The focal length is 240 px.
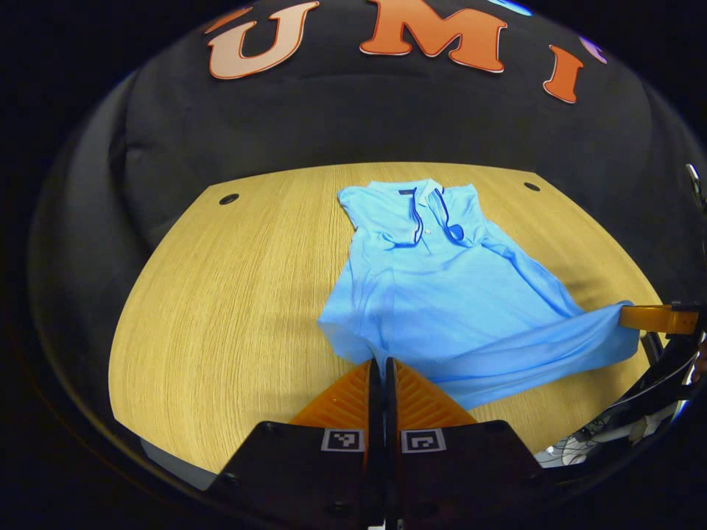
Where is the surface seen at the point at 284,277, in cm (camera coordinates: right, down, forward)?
(-9.8, 1.9, 32.2)

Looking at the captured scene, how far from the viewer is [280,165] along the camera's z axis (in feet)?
1.97

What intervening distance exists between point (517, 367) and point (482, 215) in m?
0.31

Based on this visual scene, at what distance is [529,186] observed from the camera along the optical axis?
1.676 ft

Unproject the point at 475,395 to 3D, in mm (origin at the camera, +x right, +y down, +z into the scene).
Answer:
(111, 141, 168)

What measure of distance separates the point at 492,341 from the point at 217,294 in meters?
0.37

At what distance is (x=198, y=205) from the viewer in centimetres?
54.1

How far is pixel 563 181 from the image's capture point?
561 millimetres

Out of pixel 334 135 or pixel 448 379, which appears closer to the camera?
pixel 448 379

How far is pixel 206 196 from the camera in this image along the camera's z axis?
1.888ft

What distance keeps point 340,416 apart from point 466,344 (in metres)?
0.19

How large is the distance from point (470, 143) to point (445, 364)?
645mm

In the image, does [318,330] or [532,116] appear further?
[532,116]

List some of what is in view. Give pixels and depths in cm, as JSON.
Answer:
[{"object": "wooden table", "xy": [221, 295], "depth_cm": 30.5}, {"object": "light blue polo shirt", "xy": [448, 295], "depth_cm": 27.2}]

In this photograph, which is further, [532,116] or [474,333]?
[532,116]

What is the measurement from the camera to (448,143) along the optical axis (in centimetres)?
53.4

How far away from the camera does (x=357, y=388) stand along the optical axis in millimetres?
108

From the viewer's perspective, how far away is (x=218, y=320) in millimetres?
274
